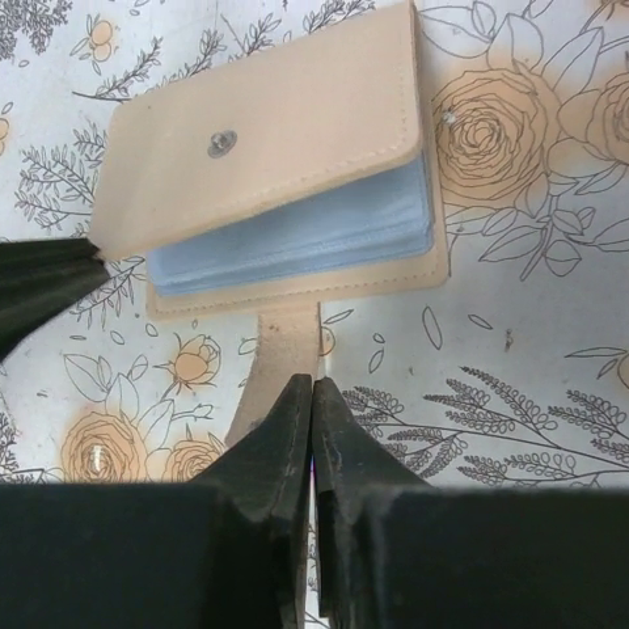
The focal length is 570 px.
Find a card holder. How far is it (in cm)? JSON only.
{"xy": [270, 190], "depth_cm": 13.9}
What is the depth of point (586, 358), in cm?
15.1
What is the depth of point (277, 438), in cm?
9.9
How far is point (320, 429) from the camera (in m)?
0.105
